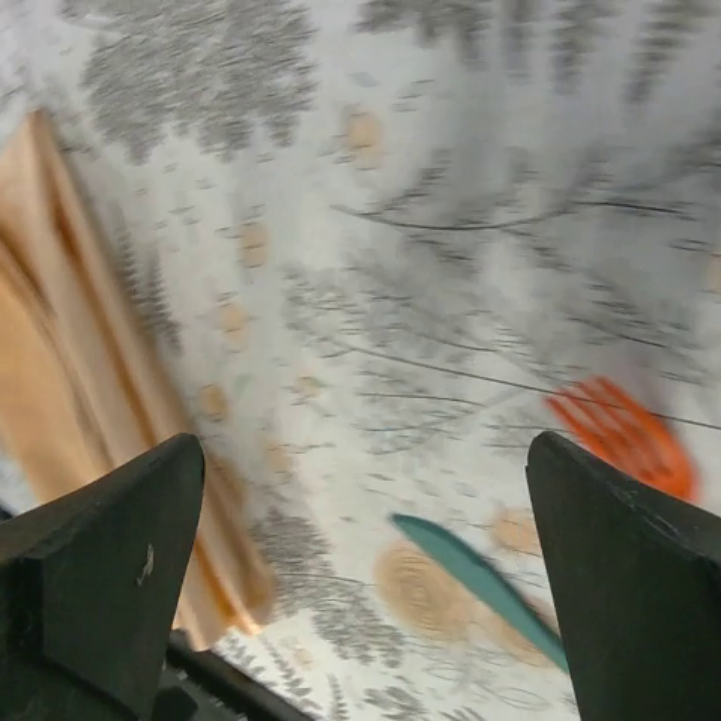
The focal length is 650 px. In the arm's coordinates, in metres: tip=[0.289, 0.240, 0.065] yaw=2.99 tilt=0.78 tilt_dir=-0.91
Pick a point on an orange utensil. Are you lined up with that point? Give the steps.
Orange utensil: pixel (621, 431)
Going straight down, the gripper lands at: (486, 367)
Error right in the picture: about 0.041 m
Error up in the picture: about -0.010 m
Picture right, in the arm's axes = (cos(yaw), sin(yaw)) = (cos(2.99), sin(2.99)) = (-0.989, 0.151)
Picture up, in the arm's axes = (-sin(yaw), cos(yaw)) = (-0.151, -0.989)
Move = error right * picture right + error up * picture up = 0.041 * (-0.989, 0.151) + (-0.010) * (-0.151, -0.989) = (-0.039, 0.016) m
Goal = tip + move = (0.289, 0.240) + (-0.039, 0.016) = (0.250, 0.256) m
Length of the move = sqrt((-0.039)^2 + 0.016^2) = 0.042 m
Lined up (within 0.02 m)? 0.042 >= 0.02, so no
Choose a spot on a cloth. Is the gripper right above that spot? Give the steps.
Cloth: pixel (14, 293)
Going straight down, the gripper lands at: (486, 367)
Error right in the picture: about -0.247 m
Error up in the picture: about -0.009 m (measured parallel to the ground, though from here the point appears above the landing spot)
Picture right, in the arm's axes = (cos(yaw), sin(yaw)) = (cos(2.99), sin(2.99)) = (-0.989, 0.151)
Picture up, in the arm's axes = (-sin(yaw), cos(yaw)) = (-0.151, -0.989)
Move = error right * picture right + error up * picture up = -0.247 * (-0.989, 0.151) + (-0.009) * (-0.151, -0.989) = (0.246, -0.028) m
Goal = tip + move = (0.289, 0.240) + (0.246, -0.028) = (0.535, 0.212) m
Length of the move = sqrt(0.246^2 + (-0.028)^2) = 0.248 m
Lined up (within 0.02 m)? 0.248 >= 0.02, so no
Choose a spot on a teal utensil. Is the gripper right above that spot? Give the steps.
Teal utensil: pixel (466, 564)
Going straight down, the gripper lands at: (486, 367)
Error right in the picture: about -0.003 m
Error up in the picture: about -0.073 m
Picture right, in the arm's axes = (cos(yaw), sin(yaw)) = (cos(2.99), sin(2.99)) = (-0.989, 0.151)
Picture up, in the arm's axes = (-sin(yaw), cos(yaw)) = (-0.151, -0.989)
Move = error right * picture right + error up * picture up = -0.003 * (-0.989, 0.151) + (-0.073) * (-0.151, -0.989) = (0.014, 0.072) m
Goal = tip + move = (0.289, 0.240) + (0.014, 0.072) = (0.303, 0.312) m
Length of the move = sqrt(0.014^2 + 0.072^2) = 0.073 m
Lined up (within 0.02 m)? 0.073 >= 0.02, so no
